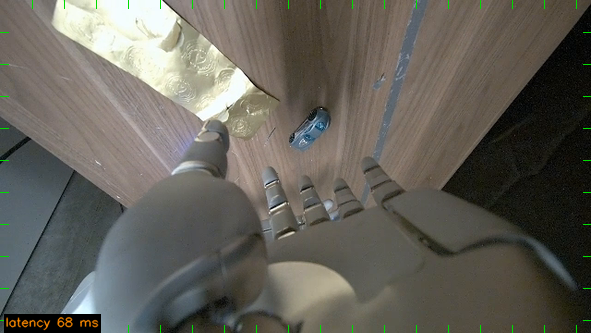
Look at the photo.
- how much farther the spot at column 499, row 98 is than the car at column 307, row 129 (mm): 69
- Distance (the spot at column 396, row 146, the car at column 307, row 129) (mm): 214
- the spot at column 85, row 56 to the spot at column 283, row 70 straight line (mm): 197
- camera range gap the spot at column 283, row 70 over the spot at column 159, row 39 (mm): 51
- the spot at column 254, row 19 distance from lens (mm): 206
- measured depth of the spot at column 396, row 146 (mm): 409
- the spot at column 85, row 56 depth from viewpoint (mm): 198
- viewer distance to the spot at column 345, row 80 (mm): 278
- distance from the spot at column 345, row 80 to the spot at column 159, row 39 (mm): 217
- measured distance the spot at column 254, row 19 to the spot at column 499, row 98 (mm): 448
